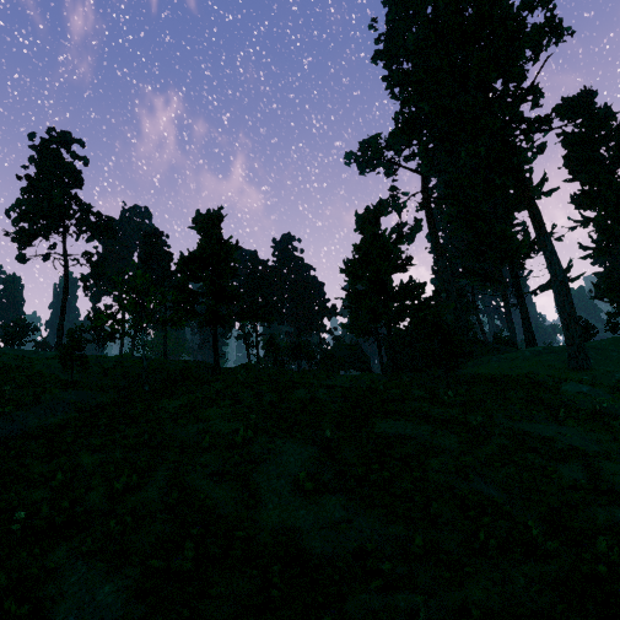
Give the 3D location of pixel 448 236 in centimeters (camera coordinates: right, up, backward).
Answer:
(2710, 1441, -8110)

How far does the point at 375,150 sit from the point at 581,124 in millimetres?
32012

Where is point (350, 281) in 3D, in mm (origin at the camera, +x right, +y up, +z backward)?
(3684, 2597, -37958)

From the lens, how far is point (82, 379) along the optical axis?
2751 cm

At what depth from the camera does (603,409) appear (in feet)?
81.1

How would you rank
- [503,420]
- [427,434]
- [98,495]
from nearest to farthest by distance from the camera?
[98,495]
[427,434]
[503,420]

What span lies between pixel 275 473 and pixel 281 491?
0.81 metres

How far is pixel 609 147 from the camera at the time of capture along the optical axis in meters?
63.4

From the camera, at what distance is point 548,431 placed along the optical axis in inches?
729

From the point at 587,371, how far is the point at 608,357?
9375 mm

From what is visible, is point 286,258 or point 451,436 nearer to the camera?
point 451,436

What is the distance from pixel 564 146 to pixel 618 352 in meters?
39.7

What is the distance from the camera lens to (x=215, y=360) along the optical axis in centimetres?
2974

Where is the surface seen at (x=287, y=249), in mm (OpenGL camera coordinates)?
(-4318, 10785, -71735)

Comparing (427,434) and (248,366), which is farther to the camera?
(248,366)

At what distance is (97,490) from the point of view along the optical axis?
33.8 feet

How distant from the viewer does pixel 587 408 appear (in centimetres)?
2489

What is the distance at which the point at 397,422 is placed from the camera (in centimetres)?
1666

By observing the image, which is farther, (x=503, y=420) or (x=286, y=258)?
(x=286, y=258)

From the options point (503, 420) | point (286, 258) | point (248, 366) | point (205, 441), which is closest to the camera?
point (205, 441)

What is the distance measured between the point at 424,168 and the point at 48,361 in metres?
44.8

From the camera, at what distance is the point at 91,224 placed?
172ft

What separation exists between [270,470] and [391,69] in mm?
64605
